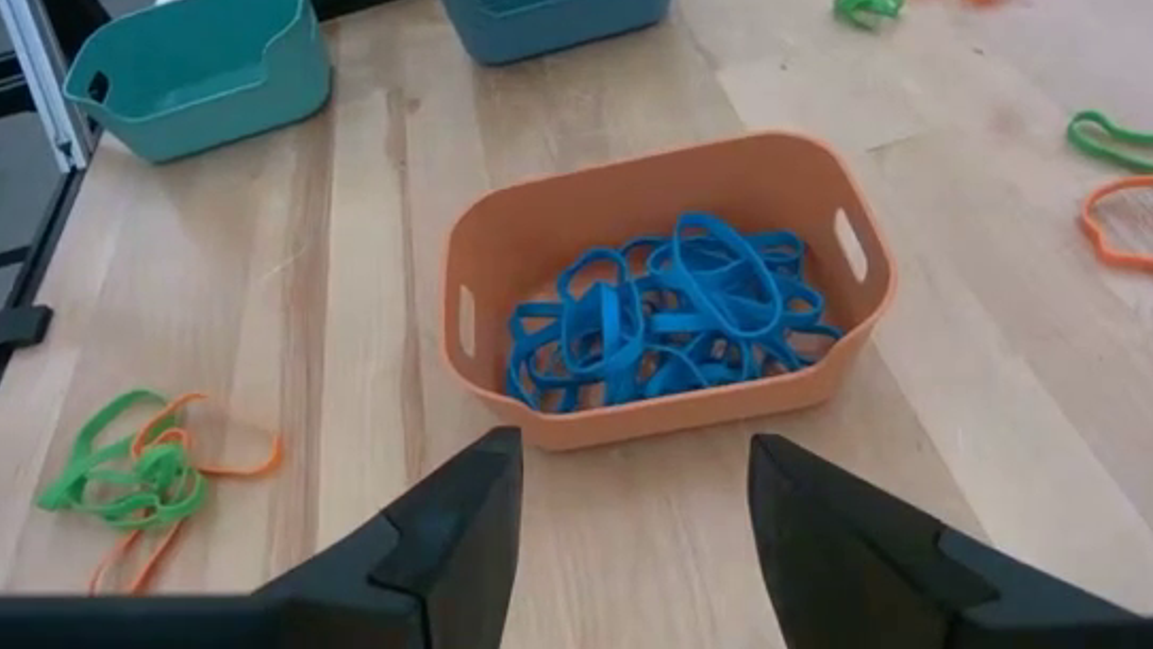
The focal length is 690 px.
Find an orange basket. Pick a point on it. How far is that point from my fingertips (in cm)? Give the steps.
Where the fingertips would meet: pixel (643, 456), depth ≈ 10.9 cm
Orange basket: pixel (771, 181), depth ≈ 28.3 cm
Ahead = object depth - fingertip depth = 28.3 - 10.9 = 17.4 cm
Right of the fingertips ≈ 6.9 cm
Down from the fingertips ≈ -8.3 cm
Distance = √(ahead² + right² + down²) = √(17.4² + 6.9² + (-8.3)²) = 20.5 cm
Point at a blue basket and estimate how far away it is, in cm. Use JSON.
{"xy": [198, 71], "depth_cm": 49.6}
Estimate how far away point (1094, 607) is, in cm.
5.8
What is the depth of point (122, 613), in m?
0.034
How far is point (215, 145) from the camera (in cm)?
45.1
